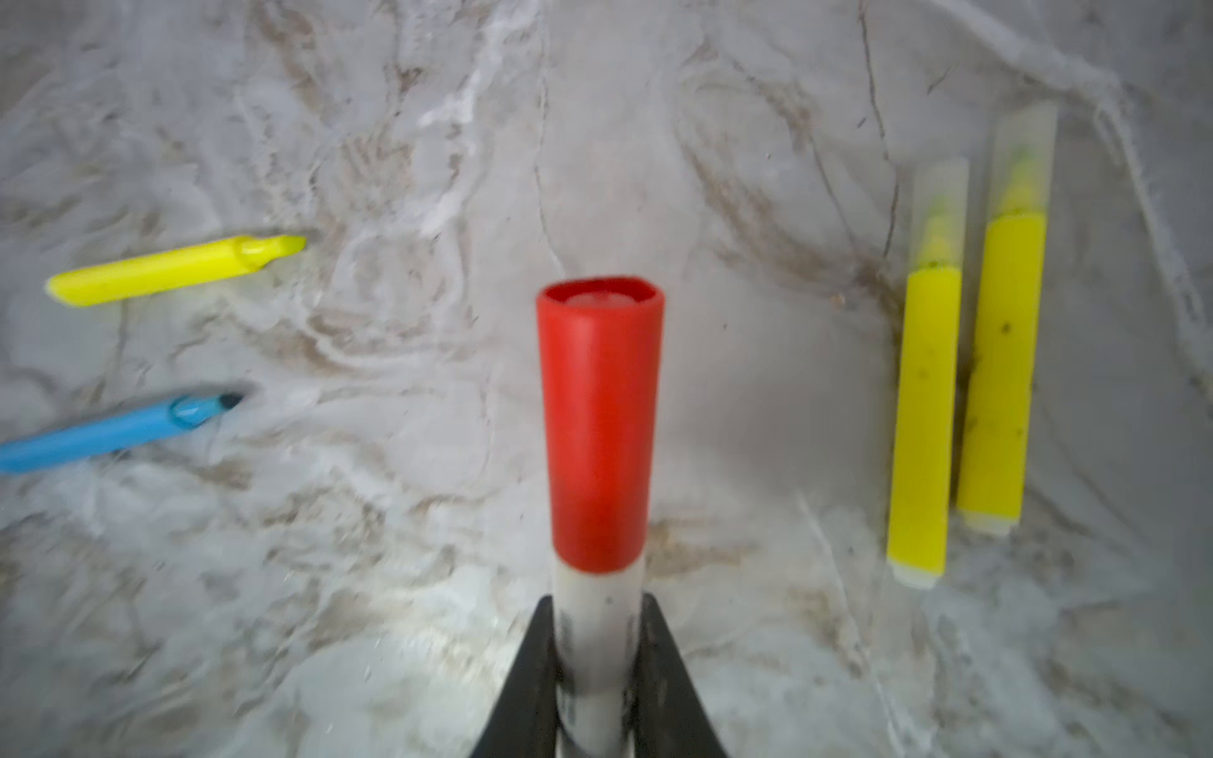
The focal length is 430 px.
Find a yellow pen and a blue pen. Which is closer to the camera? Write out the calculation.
Yellow pen: at (1025, 138), depth ≈ 14.2 cm
Blue pen: at (166, 419), depth ≈ 17.7 cm
Compare the depths: 14.2 < 17.7
Closer to the camera: yellow pen
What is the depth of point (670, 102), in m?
0.172
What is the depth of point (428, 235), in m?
0.182
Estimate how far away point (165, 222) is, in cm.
20.1
